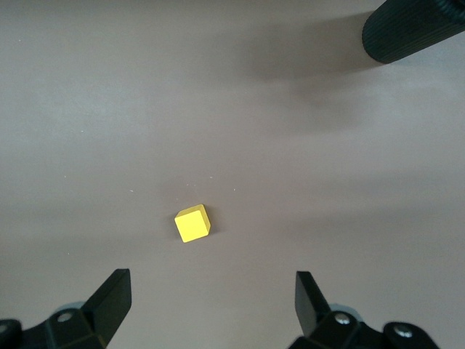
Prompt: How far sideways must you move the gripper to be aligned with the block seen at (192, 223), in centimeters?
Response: Left: 5.9 cm.

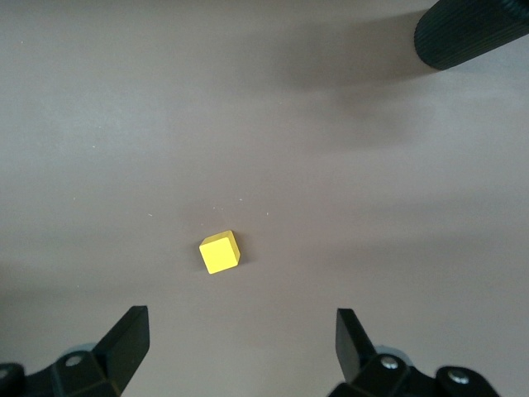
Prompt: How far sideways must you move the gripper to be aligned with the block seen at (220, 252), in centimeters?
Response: Left: 5.8 cm.

